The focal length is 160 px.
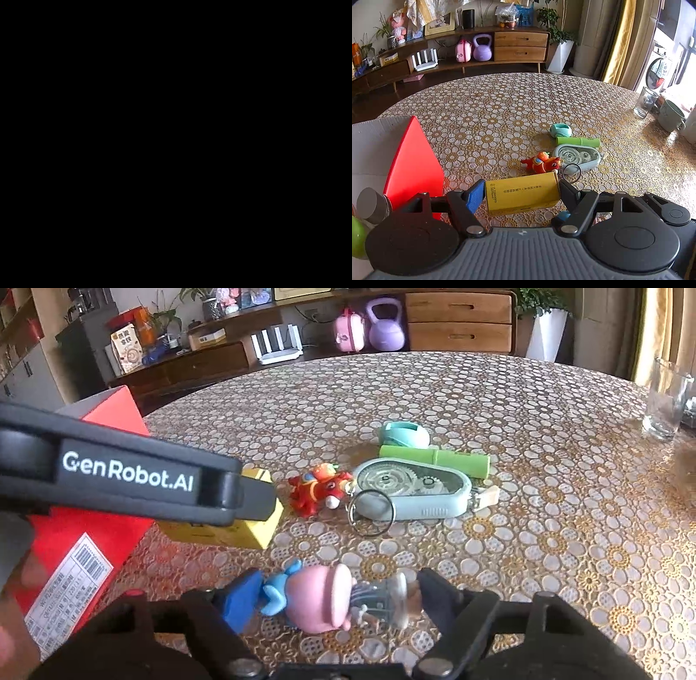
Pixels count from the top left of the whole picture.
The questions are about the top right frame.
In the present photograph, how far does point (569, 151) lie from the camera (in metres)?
0.239

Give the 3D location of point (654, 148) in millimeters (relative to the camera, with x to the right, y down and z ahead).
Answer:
(307, 13, 282)

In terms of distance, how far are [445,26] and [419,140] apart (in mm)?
1671

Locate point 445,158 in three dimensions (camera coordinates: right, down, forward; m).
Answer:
(-0.118, 0.023, 0.229)

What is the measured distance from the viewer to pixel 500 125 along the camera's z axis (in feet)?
0.941

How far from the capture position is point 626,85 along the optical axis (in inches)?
55.81

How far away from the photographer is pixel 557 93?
385mm

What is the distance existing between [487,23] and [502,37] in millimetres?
389

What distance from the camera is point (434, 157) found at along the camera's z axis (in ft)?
0.566

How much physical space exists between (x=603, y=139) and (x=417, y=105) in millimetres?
417

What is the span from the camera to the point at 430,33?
114.4 cm

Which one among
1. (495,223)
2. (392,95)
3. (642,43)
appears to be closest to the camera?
(495,223)

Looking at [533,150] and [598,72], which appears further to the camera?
[598,72]

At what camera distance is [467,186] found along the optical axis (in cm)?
20.1

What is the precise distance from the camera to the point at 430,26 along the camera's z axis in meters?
1.094

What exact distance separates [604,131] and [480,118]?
0.249 m

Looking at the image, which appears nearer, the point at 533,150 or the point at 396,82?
the point at 533,150
